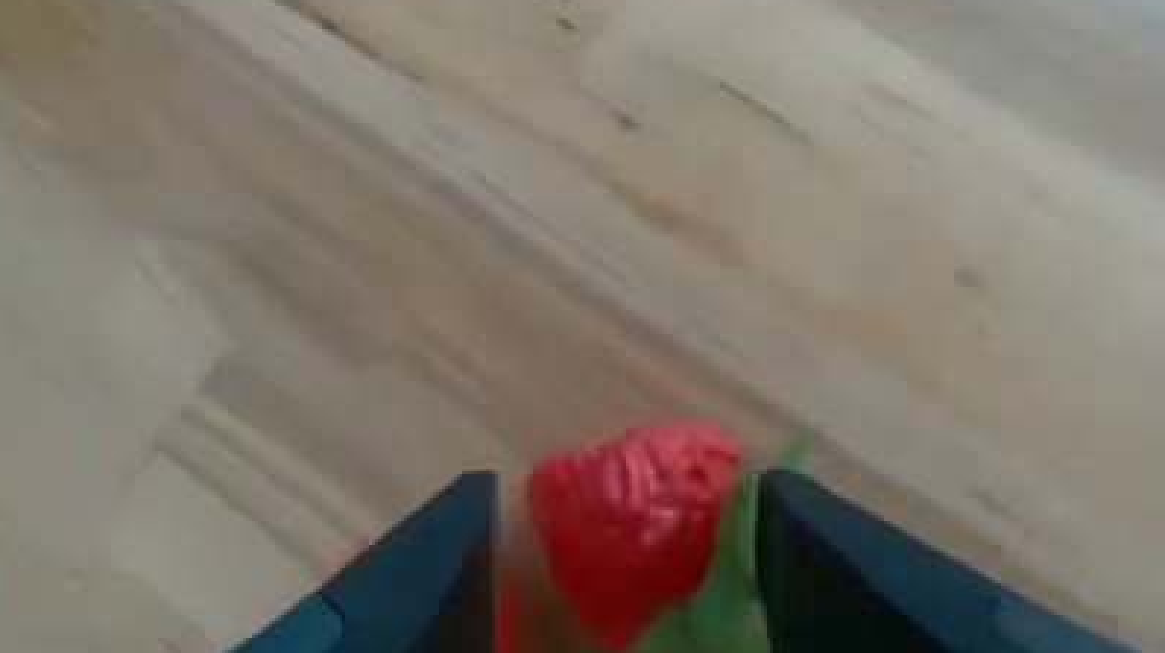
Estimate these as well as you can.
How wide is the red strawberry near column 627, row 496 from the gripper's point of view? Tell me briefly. 2.5 centimetres, roughly.
